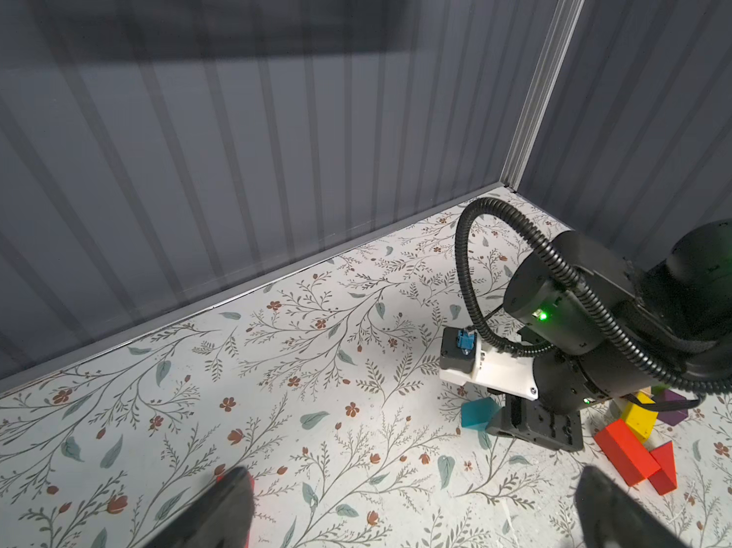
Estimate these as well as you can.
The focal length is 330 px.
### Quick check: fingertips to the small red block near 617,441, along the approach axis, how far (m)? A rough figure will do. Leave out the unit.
0.21

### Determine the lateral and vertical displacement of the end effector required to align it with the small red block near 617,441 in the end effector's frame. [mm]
right 241; down 231

